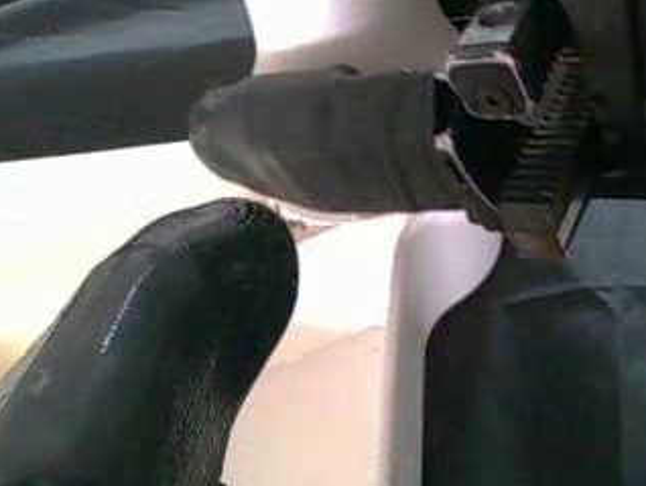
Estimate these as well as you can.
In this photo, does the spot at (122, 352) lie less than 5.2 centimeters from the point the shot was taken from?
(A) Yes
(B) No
(B)
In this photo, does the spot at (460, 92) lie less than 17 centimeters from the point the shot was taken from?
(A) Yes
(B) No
(A)
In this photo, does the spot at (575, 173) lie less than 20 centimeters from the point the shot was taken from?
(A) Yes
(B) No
(A)
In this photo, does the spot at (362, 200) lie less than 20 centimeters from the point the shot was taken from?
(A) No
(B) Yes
(B)
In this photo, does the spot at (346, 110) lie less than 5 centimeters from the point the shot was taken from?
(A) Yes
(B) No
(B)
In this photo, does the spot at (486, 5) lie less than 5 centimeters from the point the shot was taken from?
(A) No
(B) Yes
(A)
